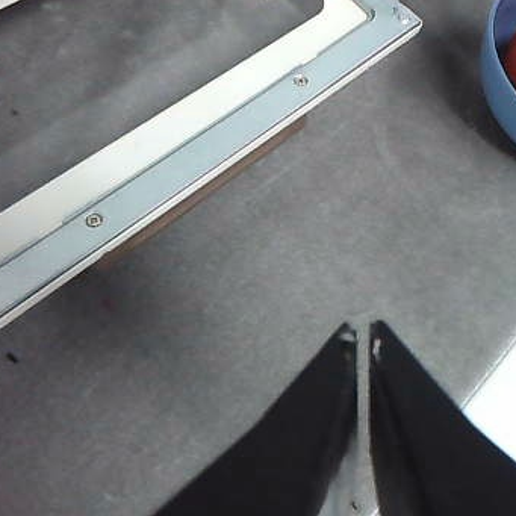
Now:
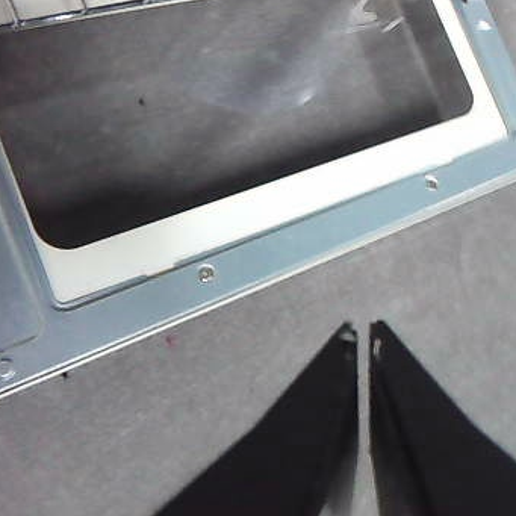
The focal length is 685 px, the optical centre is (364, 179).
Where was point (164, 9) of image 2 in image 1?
[13, 28]
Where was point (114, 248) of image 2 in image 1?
out of view
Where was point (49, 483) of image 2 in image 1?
[24, 458]
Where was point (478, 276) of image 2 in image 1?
[401, 159]
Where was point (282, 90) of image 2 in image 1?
[145, 58]
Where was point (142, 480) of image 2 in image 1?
[116, 431]
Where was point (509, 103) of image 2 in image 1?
out of view
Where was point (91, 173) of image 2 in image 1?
out of view
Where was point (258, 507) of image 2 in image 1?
on the gripper
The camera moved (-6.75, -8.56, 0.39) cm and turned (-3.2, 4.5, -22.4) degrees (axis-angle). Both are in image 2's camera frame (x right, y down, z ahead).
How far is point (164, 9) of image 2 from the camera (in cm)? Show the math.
Match in image 1: (13, 28)
Lens distortion: small
Corrected for the turn = (13, 28) rotated by (3.2, -4.5, 22.4) degrees = (34, -160)
Shift in y = -160 - 9 = -169 px
Pixels from centre = -160 - 179 = -339 px
Depth = (focal length * move down - pixels from centre * move ahead) / shift = (685 * (-8.56) - (-339) * 0.39) / (-169) = (-5863.6 - (-132.21)) / (-169) = -5731.39 / (-169) = 33.9 cm
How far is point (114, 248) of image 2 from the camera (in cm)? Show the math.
Match in image 1: out of view, so can't triangulate
Estimated depth: about 26.6 cm
